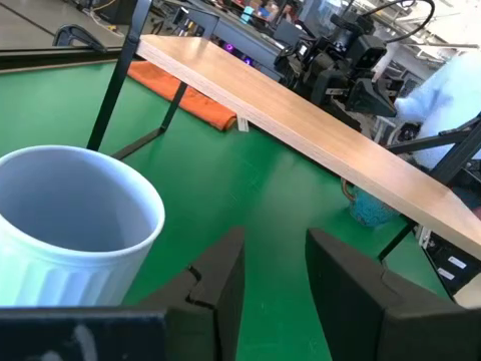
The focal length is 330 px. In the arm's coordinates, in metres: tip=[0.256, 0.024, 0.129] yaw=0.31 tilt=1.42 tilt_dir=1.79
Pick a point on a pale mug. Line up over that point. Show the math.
Pale mug: pixel (60, 269)
Spot straight below the gripper: below the picture
Gap right in the picture: about -0.065 m
Gap up in the picture: about 0.018 m
Picture right, in the arm's axes = (cos(yaw), sin(yaw)) = (cos(0.31), sin(0.31)) = (0.952, 0.305)
Picture up, in the arm's axes = (-sin(yaw), cos(yaw)) = (-0.305, 0.952)
Move = gap right * picture right + gap up * picture up = -0.065 * (0.952, 0.305) + 0.018 * (-0.305, 0.952) = (-0.067, -0.003) m
Target = tip + move = (0.256, 0.024) + (-0.067, -0.003) = (0.189, 0.021) m
Distance to move = sqrt((-0.067)^2 + (-0.003)^2) = 0.067 m
Lined up before the move (within 0.02 m)? 0.067 >= 0.02, so no
